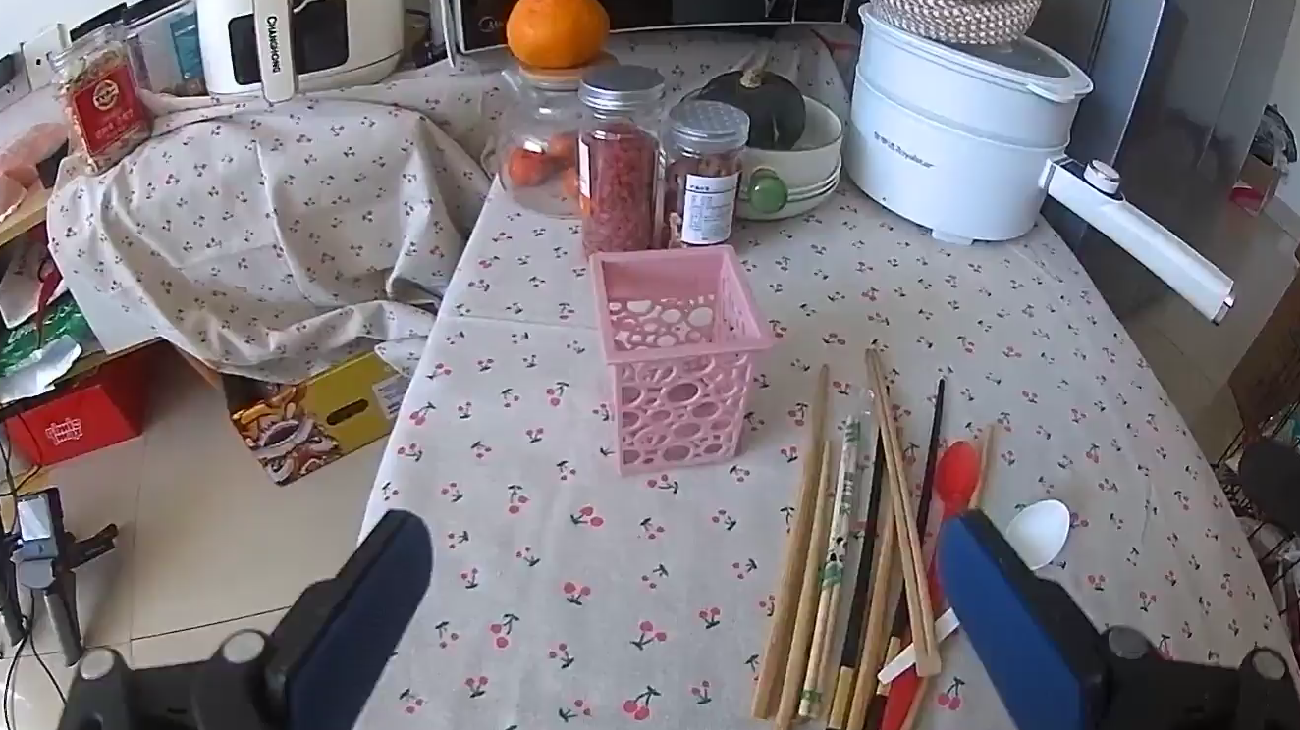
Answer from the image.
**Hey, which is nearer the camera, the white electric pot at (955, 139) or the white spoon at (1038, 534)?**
The white spoon.

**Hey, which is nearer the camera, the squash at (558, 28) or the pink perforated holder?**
The pink perforated holder.

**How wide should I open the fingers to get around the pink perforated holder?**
74 mm.

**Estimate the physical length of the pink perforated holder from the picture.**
118 mm.

